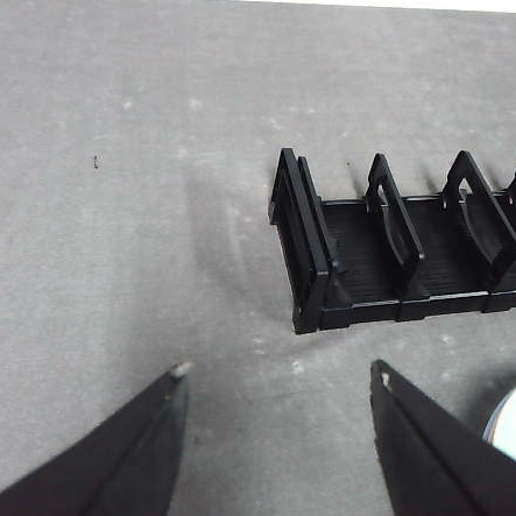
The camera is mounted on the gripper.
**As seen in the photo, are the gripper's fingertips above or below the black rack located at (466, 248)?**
In the photo, the gripper's fingertips are below the black rack located at (466, 248).

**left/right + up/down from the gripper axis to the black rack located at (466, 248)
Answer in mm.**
You'd move 161 millimetres right and 87 millimetres down.

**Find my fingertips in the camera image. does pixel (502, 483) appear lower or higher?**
Pixel (502, 483) is lower in the camera image.

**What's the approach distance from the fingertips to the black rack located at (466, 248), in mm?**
328 millimetres more.

